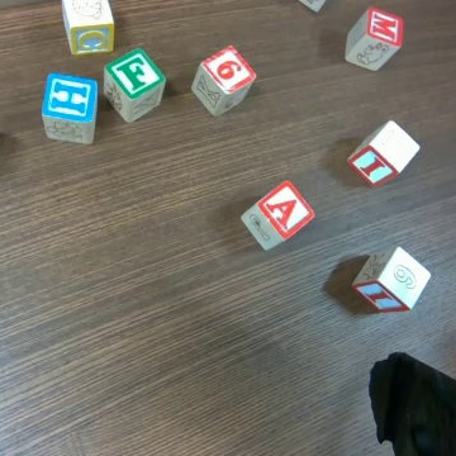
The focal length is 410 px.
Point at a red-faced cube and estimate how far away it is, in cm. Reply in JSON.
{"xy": [224, 76], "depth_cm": 27.2}
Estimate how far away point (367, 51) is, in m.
0.322
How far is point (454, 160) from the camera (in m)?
0.332
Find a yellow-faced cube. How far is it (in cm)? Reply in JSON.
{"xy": [95, 39], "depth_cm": 27.8}
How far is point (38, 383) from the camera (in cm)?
23.1
